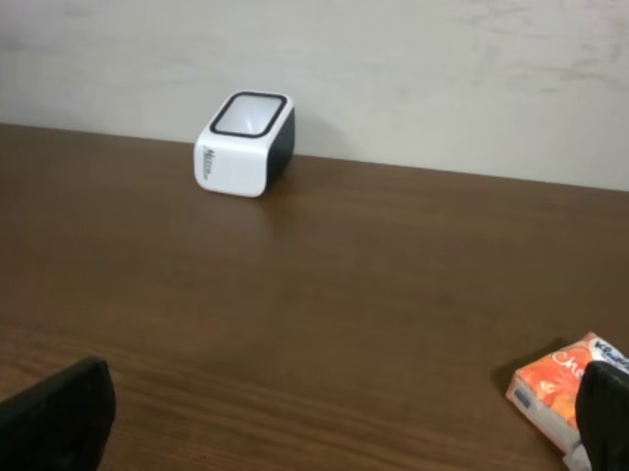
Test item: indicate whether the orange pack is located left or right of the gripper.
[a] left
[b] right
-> b
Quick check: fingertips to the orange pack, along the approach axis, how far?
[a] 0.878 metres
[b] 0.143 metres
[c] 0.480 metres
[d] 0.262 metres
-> b
